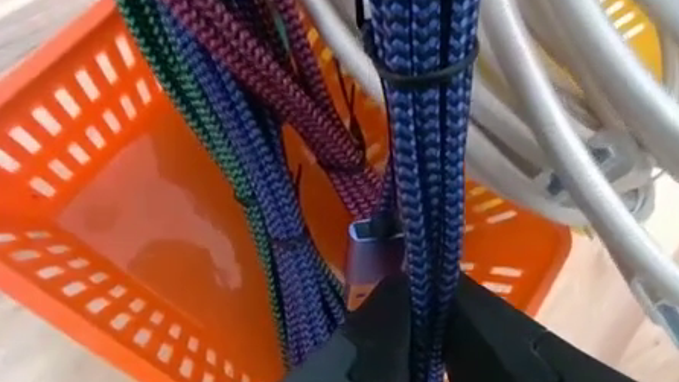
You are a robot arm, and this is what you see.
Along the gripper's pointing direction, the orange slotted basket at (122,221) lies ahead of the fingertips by 54 millimeters.
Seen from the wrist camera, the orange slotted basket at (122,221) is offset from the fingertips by 97 millimeters to the left.
